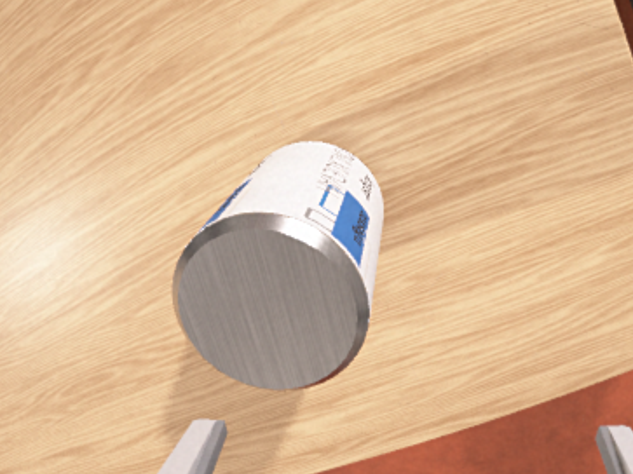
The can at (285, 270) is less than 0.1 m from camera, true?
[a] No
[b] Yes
[a] No

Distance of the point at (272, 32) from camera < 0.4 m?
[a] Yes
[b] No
[a] Yes

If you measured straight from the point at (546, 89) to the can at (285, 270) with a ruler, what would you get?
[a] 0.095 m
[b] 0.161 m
[b] 0.161 m

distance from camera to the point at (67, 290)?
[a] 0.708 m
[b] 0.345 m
[b] 0.345 m

